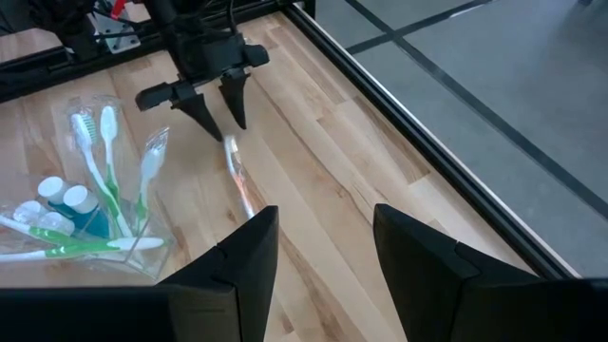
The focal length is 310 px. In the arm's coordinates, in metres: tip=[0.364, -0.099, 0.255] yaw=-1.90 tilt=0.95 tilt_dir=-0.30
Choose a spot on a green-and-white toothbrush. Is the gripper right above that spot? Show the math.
Green-and-white toothbrush: at (108, 123)
Spot straight below the gripper: (320, 325)
Offset right in the image ≈ -0.191 m
Offset up in the image ≈ 0.146 m
Image right, in the arm's axes = (cos(yaw), sin(yaw)) = (cos(-1.90), sin(-1.90)) = (-0.323, -0.946)
Image up, in the arm's axes = (-sin(yaw), cos(yaw)) = (0.946, -0.323)
Move = offset right × image right + offset up × image up = -0.191 × (-0.323, -0.946) + 0.146 × (0.946, -0.323) = (0.200, 0.134) m
Target = tip + move = (0.364, -0.099) + (0.200, 0.134) = (0.564, 0.035) m
Length of the move = √(0.200² + 0.134²) = 0.241 m
Lined up (within 0.02 m)? 0.241 ≥ 0.02, so no
